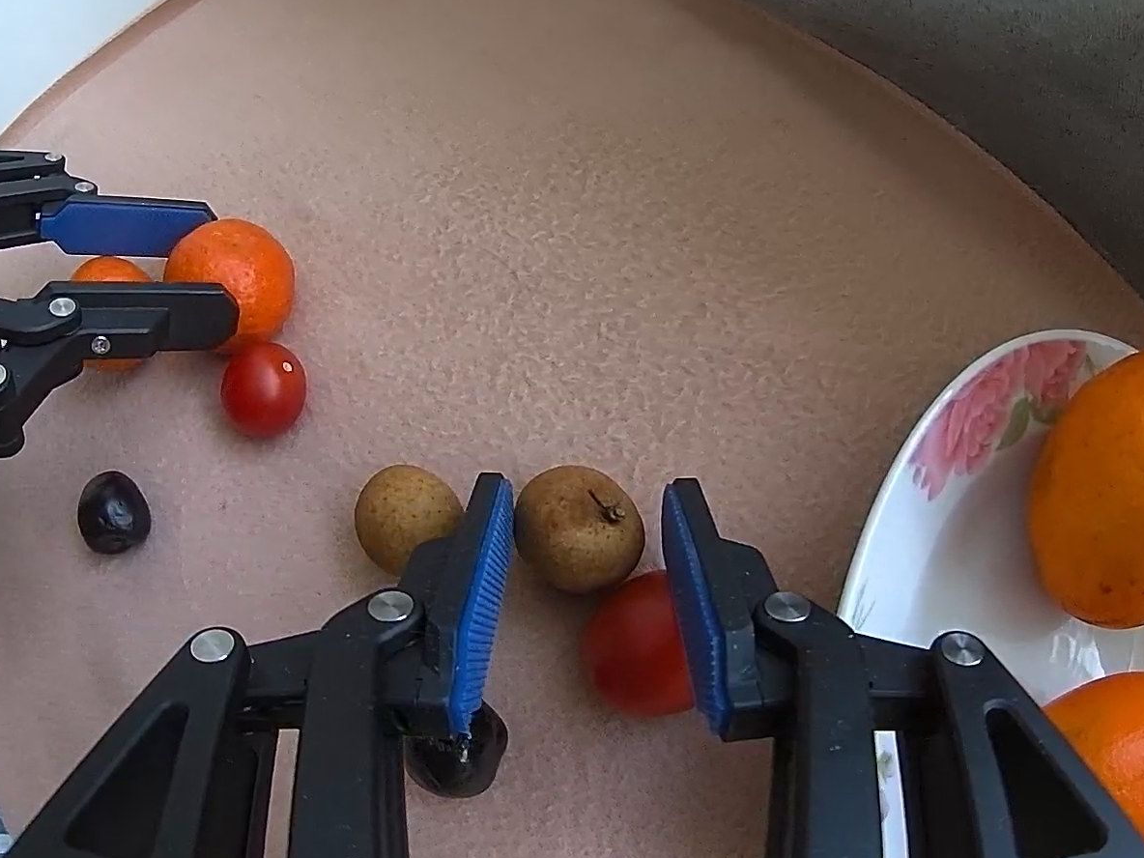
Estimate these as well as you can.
relative to the brown fruit near (578,525), is the smaller orange near (235,254) left or right in the picture? Answer: left
Going by the photo, to move the smaller orange near (235,254) to where the tomato near (632,643) is, would you go right or left? Answer: right
Considering the gripper fingers open to 4 cm, is the brown fruit near (578,525) narrow enough to fit between them? True or false? Answer: true
